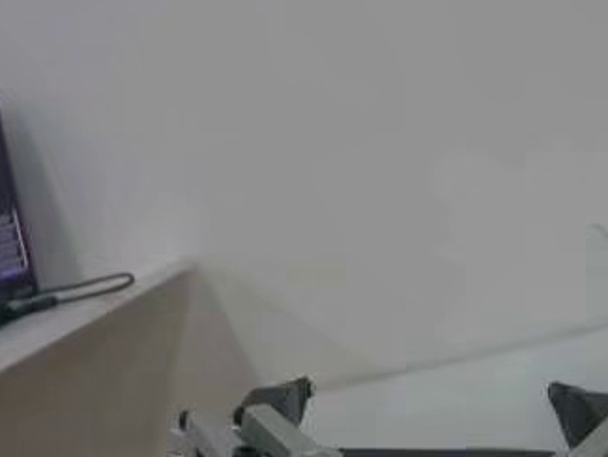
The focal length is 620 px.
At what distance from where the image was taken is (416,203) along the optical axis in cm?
70.4

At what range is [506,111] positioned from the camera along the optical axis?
66.0 cm

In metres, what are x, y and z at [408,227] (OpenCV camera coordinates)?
(0.124, -0.001, 0.711)

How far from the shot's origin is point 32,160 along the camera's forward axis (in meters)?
0.837

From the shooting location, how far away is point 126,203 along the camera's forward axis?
809 millimetres

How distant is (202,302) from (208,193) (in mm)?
137

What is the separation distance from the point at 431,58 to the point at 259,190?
253 millimetres

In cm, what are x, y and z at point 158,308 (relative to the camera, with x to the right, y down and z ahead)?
(-18.0, 10.1, 82.1)

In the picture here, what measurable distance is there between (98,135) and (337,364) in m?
0.405

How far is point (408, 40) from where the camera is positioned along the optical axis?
679 millimetres

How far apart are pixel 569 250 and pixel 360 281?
24.8 cm

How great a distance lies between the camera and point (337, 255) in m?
0.741

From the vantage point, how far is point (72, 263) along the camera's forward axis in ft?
2.771

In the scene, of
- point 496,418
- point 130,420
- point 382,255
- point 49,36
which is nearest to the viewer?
point 496,418

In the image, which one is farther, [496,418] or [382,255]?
[382,255]

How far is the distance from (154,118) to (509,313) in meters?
0.483

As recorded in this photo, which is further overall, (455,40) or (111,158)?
(111,158)

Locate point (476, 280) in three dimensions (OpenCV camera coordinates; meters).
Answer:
(0.201, 0.060, 0.697)

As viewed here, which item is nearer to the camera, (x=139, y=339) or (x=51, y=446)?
(x=139, y=339)

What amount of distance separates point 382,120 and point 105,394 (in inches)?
20.24

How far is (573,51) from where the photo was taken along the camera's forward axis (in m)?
0.629

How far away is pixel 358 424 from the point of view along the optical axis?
64.4 cm

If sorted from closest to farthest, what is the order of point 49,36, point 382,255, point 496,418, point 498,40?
point 496,418 < point 498,40 < point 382,255 < point 49,36
